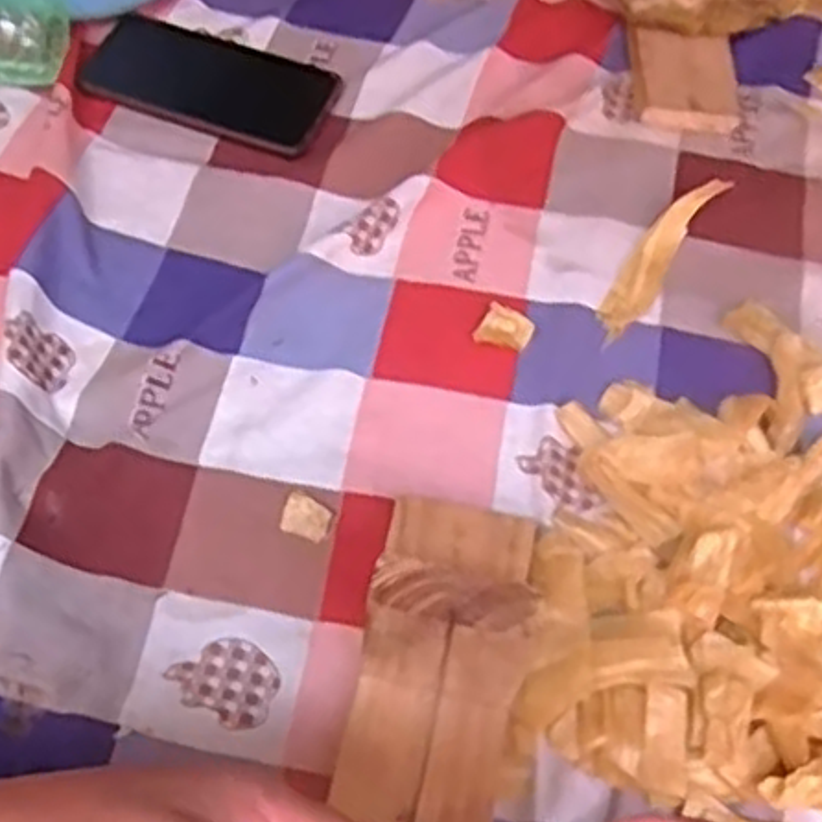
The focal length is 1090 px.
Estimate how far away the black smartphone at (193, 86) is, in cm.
74.1
